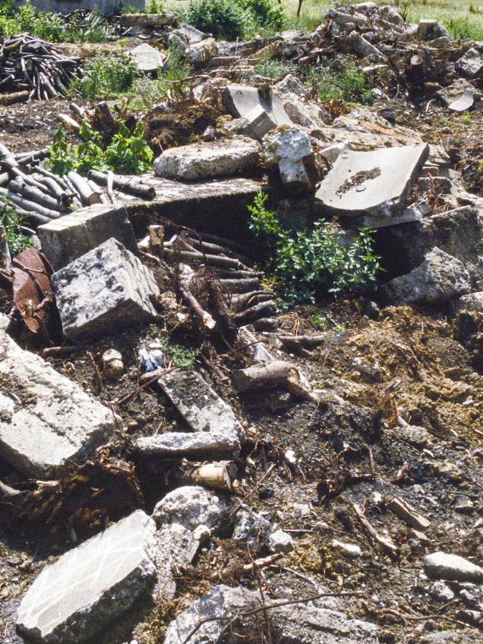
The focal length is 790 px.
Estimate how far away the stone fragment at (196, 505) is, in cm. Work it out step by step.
Endpoints: (156, 504), (229, 512)
Real size ~ 34.5 cm
Size in pixels = sqrt((229 - 156)**2 + (512 - 504)**2) = 73 px
Depth = focal length * real size / size in pixels = 790 * 34.5 / 73 = 373.4 cm
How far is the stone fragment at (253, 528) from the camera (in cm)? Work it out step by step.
Endpoints: (234, 522), (270, 534)
Real size ~ 17.1 cm
Size in pixels = sqrt((270 - 234)**2 + (534 - 522)**2) = 38 px
Depth = focal length * real size / size in pixels = 790 * 17.1 / 38 = 355.5 cm
